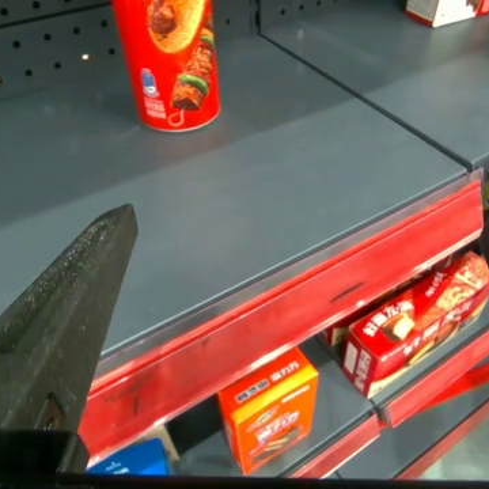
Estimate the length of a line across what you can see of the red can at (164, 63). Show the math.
Physical span ≈ 6.3 cm
Edge pixels: (127, 67), (215, 60)
Span in the image = √((215 - 127)² + (67 - 60)²) = 88 px
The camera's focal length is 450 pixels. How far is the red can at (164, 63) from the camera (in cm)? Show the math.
Depth = focal length × physical span / span in the image = 450 × 6.3 / 88 = 32.2 cm
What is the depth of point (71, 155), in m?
0.333
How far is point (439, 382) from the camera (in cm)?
69.4
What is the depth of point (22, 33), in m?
0.365
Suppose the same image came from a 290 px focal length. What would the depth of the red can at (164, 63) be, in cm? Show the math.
Depth = focal length × physical span / span in the image = 290 × 6.3 / 88 = 20.8 cm
